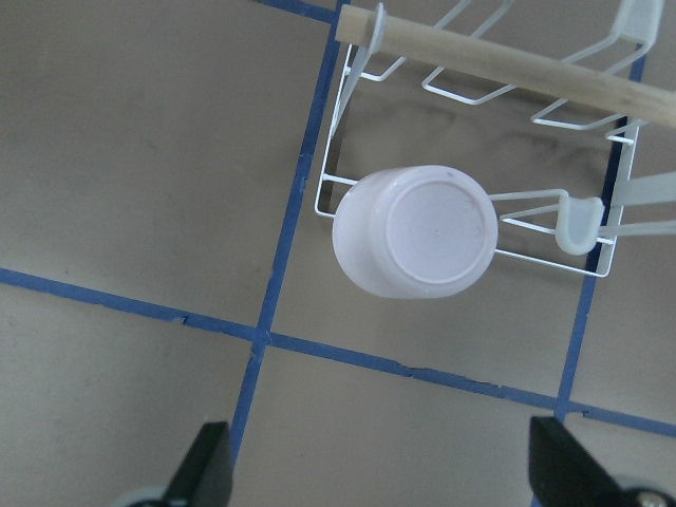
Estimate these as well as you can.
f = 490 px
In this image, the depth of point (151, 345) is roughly 14in.
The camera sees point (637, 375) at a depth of 15in.
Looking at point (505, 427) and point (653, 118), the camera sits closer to point (653, 118).
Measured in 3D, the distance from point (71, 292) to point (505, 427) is 13in.
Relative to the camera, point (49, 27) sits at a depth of 13in.
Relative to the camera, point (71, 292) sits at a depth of 14in.
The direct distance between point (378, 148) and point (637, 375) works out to 11in.
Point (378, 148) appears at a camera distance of 14in.
